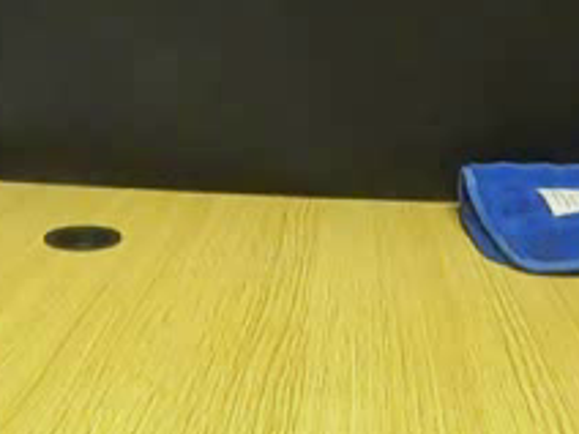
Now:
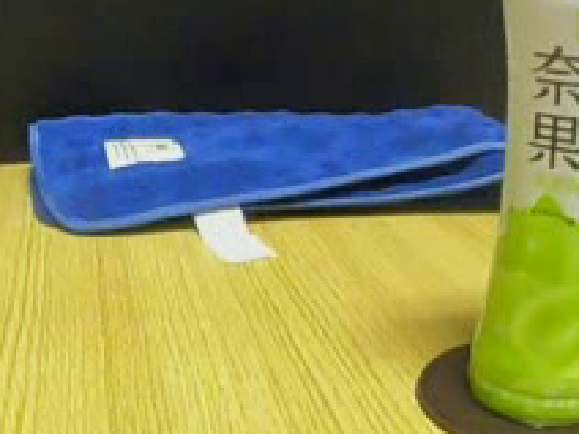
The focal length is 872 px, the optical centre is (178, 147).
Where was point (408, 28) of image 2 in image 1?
out of view
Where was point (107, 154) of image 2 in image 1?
[547, 201]
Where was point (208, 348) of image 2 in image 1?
out of view
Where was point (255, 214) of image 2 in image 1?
out of view
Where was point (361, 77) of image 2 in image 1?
out of view
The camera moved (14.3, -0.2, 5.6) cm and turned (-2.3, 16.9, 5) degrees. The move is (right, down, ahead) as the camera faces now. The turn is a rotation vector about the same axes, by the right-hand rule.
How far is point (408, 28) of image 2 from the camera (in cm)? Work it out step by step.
Match in image 1: out of view, so can't triangulate
Depth ≈ 66.6 cm
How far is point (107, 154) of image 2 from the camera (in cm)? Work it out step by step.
Match in image 1: (547, 201)
Lens distortion: too large to triangulate
Depth ≈ 63.9 cm
